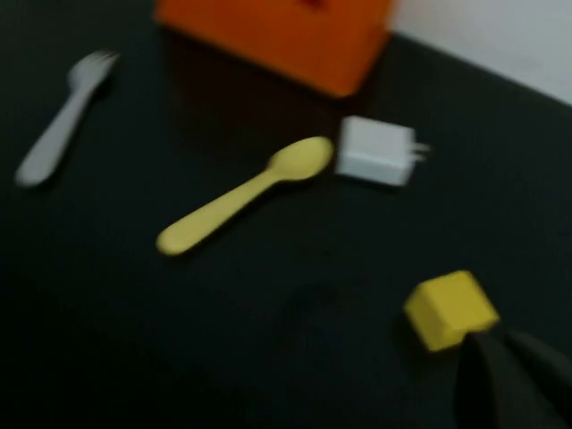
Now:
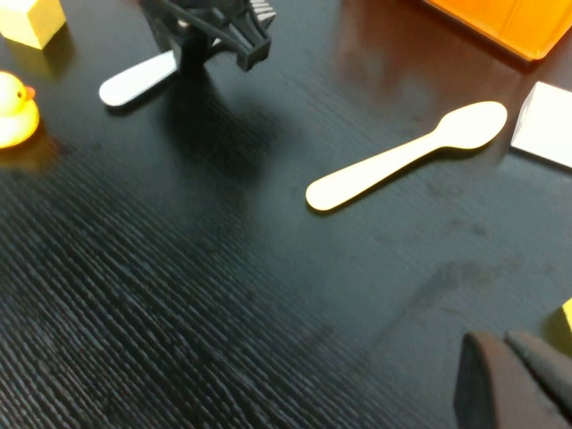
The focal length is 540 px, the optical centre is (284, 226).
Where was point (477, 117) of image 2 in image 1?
[306, 152]
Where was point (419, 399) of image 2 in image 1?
[293, 417]
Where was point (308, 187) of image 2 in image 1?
[159, 235]
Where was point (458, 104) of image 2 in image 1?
[286, 142]
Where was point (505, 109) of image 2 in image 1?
[328, 141]
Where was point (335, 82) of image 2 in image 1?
[172, 134]
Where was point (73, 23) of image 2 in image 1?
out of view
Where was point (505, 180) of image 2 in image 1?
[338, 205]
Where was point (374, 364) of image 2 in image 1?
[247, 394]
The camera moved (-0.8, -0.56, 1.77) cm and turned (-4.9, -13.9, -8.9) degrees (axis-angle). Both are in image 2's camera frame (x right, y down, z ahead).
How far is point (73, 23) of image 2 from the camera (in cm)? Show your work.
Same point in image 1: out of view, so can't triangulate
Depth by eye ≈ 43.5 cm
